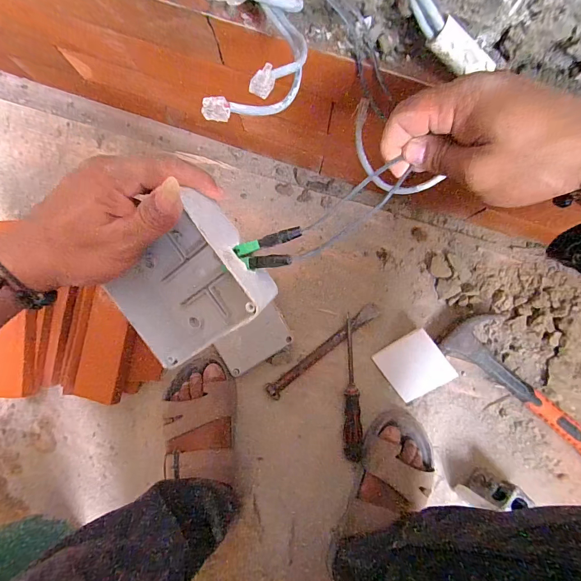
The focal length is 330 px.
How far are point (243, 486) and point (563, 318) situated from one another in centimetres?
52.9

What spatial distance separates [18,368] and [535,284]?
72.2cm

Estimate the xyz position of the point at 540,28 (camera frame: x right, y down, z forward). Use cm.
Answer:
(17.3, -18.1, 22.7)

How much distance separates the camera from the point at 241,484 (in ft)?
1.62

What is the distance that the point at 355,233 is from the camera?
497 mm

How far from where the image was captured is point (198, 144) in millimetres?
517

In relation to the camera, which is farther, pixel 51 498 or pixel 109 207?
pixel 51 498

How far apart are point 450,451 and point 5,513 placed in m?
0.67

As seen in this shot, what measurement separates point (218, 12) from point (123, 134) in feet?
1.04

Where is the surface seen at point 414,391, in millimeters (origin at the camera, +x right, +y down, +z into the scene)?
(185, 151, 490)

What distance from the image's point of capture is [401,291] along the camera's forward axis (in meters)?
0.50

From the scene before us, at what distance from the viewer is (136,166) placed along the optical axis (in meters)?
0.21

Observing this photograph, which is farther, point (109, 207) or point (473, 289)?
point (473, 289)

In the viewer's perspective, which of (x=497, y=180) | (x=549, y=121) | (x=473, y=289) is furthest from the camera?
(x=473, y=289)

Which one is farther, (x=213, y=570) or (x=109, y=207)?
(x=213, y=570)

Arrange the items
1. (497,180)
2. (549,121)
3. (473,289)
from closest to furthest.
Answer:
(549,121), (497,180), (473,289)

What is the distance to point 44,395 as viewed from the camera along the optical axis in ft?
1.63

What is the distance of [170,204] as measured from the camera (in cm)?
19.6

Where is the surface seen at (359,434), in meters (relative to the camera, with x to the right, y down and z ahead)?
(0.099, 0.208, 0.475)

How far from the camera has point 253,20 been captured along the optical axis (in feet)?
0.88

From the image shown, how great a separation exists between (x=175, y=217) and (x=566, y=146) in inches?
8.55

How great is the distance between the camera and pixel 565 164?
17.3 cm

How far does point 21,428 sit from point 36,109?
0.49 metres
